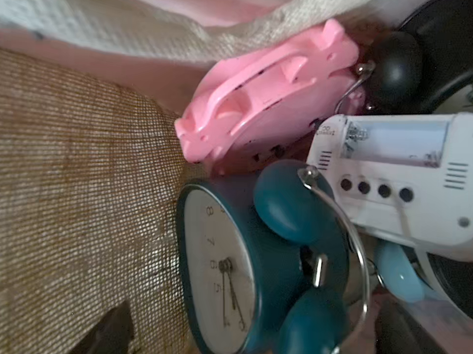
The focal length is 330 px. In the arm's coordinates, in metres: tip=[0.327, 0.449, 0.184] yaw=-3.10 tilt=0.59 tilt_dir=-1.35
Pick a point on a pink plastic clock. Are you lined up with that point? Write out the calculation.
Pink plastic clock: pixel (265, 94)
Where the gripper would land: (257, 287)
Offset right in the image: about 0.002 m
Offset up in the image: about 0.077 m
Image right, in the arm's axes = (cos(yaw), sin(yaw)) = (cos(-3.10), sin(-3.10)) = (-0.999, -0.042)
Image up, in the arm's axes = (-sin(yaw), cos(yaw)) = (0.042, -0.999)
Move = offset right * image right + offset up * image up = 0.002 * (-0.999, -0.042) + 0.077 * (0.042, -0.999) = (0.001, -0.077) m
Goal = tip + move = (0.327, 0.449) + (0.001, -0.077) = (0.328, 0.372) m
Length of the move = sqrt(0.001^2 + (-0.077)^2) = 0.077 m
Lined up (within 0.02 m)? 0.077 >= 0.02, so no
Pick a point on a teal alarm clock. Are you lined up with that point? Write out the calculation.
Teal alarm clock: pixel (262, 240)
Where the gripper would land: (257, 287)
Offset right in the image: about 0.003 m
Offset up in the image: about 0.017 m
Image right, in the arm's axes = (cos(yaw), sin(yaw)) = (cos(-3.10), sin(-3.10)) = (-0.999, -0.042)
Image up, in the arm's axes = (-sin(yaw), cos(yaw)) = (0.042, -0.999)
Move = offset right * image right + offset up * image up = 0.003 * (-0.999, -0.042) + 0.017 * (0.042, -0.999) = (-0.002, -0.017) m
Goal = tip + move = (0.327, 0.449) + (-0.002, -0.017) = (0.325, 0.432) m
Length of the move = sqrt((-0.002)^2 + (-0.017)^2) = 0.017 m
Lined up (within 0.02 m)? 0.017 < 0.02, so yes
